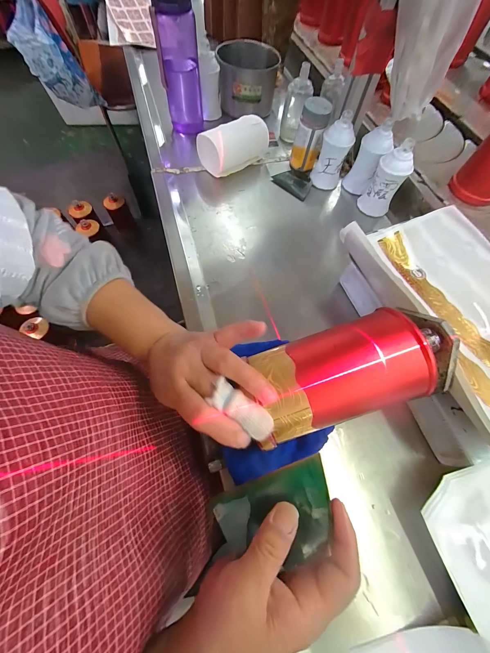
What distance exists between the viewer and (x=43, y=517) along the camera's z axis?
0.136 m

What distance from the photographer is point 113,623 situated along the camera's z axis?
0.524 ft

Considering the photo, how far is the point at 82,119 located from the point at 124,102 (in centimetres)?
82.3

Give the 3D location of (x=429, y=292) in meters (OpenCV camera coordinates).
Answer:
(0.262, -0.048, 0.354)

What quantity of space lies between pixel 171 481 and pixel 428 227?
1.627 feet

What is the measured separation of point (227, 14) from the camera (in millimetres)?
723

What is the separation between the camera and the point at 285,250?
2.357 ft

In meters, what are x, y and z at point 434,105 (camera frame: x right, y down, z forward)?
(0.443, -0.518, 0.581)

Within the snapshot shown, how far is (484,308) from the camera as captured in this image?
346mm

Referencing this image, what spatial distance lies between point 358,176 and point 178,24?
40.5cm

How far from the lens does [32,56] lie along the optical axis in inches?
32.88

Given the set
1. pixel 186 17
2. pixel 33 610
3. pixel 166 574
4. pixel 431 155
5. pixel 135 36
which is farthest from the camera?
pixel 135 36

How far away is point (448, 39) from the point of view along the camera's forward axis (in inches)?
11.59

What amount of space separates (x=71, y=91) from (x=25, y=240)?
1.152 m

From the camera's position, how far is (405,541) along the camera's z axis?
268 millimetres

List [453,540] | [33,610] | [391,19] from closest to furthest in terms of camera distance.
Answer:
[33,610] → [453,540] → [391,19]

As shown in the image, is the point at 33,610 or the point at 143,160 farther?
the point at 143,160

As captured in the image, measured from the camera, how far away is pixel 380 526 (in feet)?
0.891

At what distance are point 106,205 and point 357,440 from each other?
3.942ft

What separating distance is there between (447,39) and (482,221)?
304 mm

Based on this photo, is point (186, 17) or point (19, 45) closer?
point (186, 17)

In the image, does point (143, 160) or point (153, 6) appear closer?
point (153, 6)

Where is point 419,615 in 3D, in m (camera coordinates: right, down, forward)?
(0.168, 0.280, 0.240)
